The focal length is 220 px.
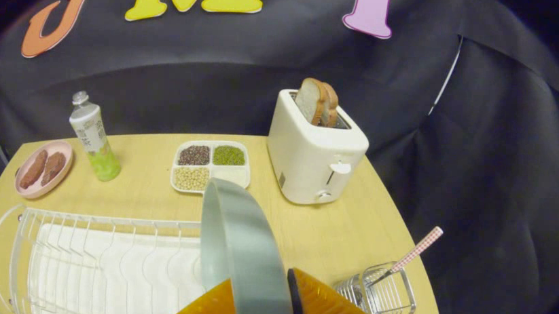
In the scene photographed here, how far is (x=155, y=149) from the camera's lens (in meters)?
0.49

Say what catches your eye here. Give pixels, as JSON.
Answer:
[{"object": "rack", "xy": [90, 263]}, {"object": "plate", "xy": [240, 256]}]

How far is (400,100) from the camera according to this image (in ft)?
2.33

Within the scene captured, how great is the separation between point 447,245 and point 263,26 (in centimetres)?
103.5

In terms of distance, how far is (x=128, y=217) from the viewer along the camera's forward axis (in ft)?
1.02

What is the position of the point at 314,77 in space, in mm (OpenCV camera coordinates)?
(102, -274, 606)

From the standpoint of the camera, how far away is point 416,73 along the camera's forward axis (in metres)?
0.63

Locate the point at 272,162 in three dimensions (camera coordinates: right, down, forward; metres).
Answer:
(-0.018, 0.015, 0.530)

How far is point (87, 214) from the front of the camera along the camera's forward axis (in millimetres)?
284

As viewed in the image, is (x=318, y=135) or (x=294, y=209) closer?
(x=318, y=135)

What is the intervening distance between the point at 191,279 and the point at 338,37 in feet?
2.36

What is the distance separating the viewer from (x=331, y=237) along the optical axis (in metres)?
0.37

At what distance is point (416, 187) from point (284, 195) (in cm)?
70.4

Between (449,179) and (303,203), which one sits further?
(449,179)

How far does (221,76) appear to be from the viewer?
0.54 metres

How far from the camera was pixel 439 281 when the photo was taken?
21.98 inches

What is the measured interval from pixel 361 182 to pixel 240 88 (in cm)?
42.9
